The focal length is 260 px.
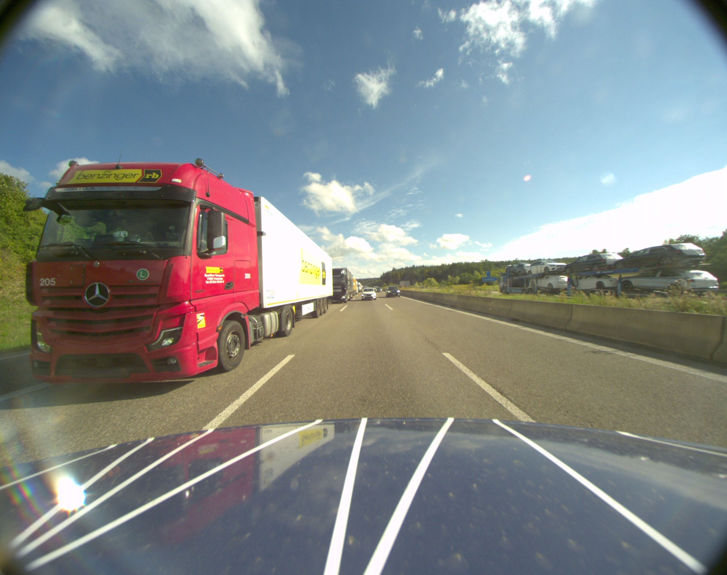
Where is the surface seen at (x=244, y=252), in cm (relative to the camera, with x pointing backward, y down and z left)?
(-571, -85, 268)

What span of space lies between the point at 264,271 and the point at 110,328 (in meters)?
3.31

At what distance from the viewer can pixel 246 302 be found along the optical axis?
222 inches

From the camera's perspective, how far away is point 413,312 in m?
16.3

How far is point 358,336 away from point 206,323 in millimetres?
5182

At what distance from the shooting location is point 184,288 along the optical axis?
3877 millimetres

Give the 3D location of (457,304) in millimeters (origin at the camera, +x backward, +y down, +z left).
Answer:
(-18664, 1060, -6760)

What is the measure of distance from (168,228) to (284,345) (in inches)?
166

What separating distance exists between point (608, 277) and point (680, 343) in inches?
737

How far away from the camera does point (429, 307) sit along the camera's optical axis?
1955cm

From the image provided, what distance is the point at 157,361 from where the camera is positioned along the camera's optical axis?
3.67m

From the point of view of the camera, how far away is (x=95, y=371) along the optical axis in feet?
12.0

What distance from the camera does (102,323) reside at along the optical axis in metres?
3.95

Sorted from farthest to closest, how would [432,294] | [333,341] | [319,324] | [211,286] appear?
1. [432,294]
2. [319,324]
3. [333,341]
4. [211,286]

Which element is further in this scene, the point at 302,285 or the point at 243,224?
the point at 302,285

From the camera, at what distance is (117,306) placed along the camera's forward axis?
142 inches

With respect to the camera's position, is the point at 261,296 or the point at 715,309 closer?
the point at 715,309

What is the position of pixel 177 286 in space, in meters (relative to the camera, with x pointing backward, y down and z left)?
(-3.76, -0.06, 2.75)

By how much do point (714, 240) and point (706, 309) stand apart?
0.67 m

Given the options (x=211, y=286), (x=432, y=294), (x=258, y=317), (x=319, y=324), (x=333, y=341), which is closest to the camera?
(x=211, y=286)

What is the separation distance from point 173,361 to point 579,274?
31.3m

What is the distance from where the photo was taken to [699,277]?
2.41 m

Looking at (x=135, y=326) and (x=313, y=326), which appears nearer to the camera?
(x=135, y=326)
